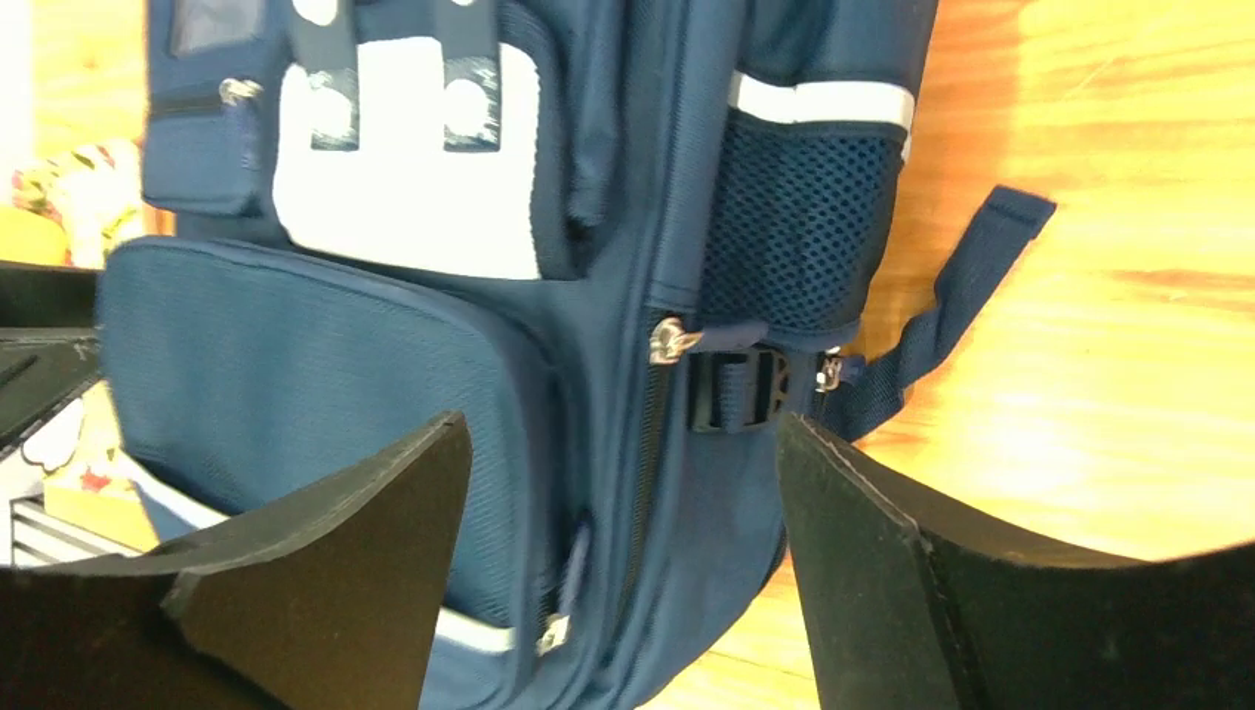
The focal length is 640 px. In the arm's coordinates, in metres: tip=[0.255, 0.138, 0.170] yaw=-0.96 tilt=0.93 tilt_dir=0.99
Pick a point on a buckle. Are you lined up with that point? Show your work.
Buckle: at (739, 395)
Spot straight below the gripper: (656, 410)
Error right in the picture ~ 0.018 m
Error up in the picture ~ 0.003 m
Picture right, in the arm's axes = (cos(yaw), sin(yaw)) = (cos(-0.96), sin(-0.96)) = (0.574, -0.819)
Picture up, in the arm's axes = (-sin(yaw), cos(yaw)) = (0.819, 0.574)
Move = error right * picture right + error up * picture up = 0.018 * (0.574, -0.819) + 0.003 * (0.819, 0.574) = (0.013, -0.013) m
New position = tip + move = (0.255, 0.138) + (0.013, -0.013) = (0.268, 0.125) m
Length of the move = sqrt(0.013**2 + (-0.013)**2) = 0.018 m
Lined up (within 0.02 m)? 0.018 < 0.02, so yes
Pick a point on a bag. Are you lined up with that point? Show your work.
Bag: at (529, 203)
Spot straight below the gripper: (656, 410)
Error right in the picture ~ -0.026 m
Error up in the picture ~ 0.057 m
Picture right, in the arm's axes = (cos(yaw), sin(yaw)) = (cos(-0.96), sin(-0.96)) = (0.574, -0.819)
Picture up, in the arm's axes = (-sin(yaw), cos(yaw)) = (0.819, 0.574)
Move = error right * picture right + error up * picture up = -0.026 * (0.574, -0.819) + 0.057 * (0.819, 0.574) = (0.032, 0.054) m
New position = tip + move = (0.255, 0.138) + (0.032, 0.054) = (0.287, 0.192) m
Length of the move = sqrt(0.032**2 + 0.054**2) = 0.063 m
Lined up (within 0.02 m)? 0.063 >= 0.02, so no
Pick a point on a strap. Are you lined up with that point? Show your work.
Strap: at (856, 407)
Spot straight below the gripper: (656, 410)
Error right in the picture ~ 0.038 m
Error up in the picture ~ -0.012 m
Picture right, in the arm's axes = (cos(yaw), sin(yaw)) = (cos(-0.96), sin(-0.96)) = (0.574, -0.819)
Picture up, in the arm's axes = (-sin(yaw), cos(yaw)) = (0.819, 0.574)
Move = error right * picture right + error up * picture up = 0.038 * (0.574, -0.819) + (-0.012) * (0.819, 0.574) = (0.012, -0.038) m
New position = tip + move = (0.255, 0.138) + (0.012, -0.038) = (0.267, 0.100) m
Length of the move = sqrt(0.012**2 + (-0.038)**2) = 0.040 m
Lined up (within 0.02 m)? 0.040 >= 0.02, so no
